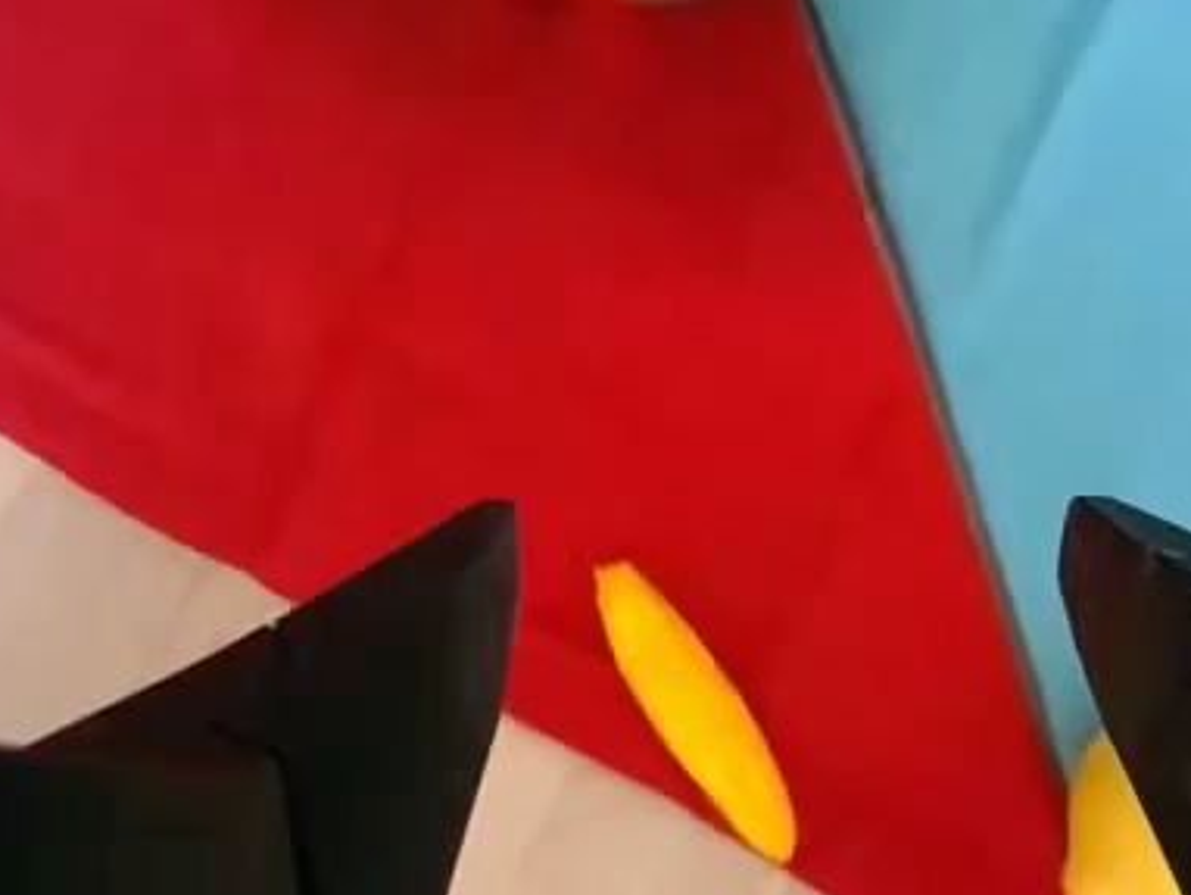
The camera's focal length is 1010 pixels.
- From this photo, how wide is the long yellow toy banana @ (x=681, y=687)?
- 0.7 inches
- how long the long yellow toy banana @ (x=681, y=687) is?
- 2.7 inches
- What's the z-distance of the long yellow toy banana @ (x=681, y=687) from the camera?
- 8.2 inches
